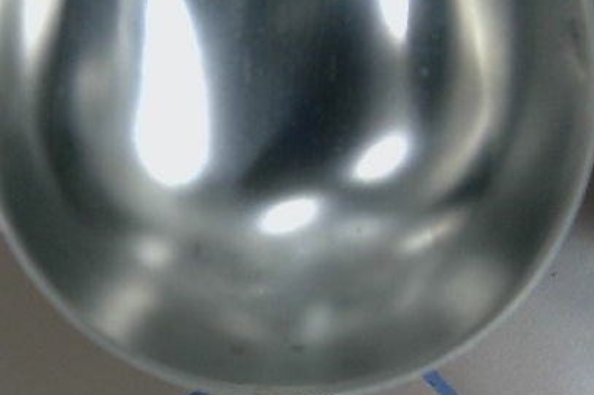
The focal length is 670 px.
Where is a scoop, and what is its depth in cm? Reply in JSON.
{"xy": [283, 123], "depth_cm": 11.8}
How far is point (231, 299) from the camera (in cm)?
11.3
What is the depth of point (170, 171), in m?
0.12
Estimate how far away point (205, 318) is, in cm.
11.2
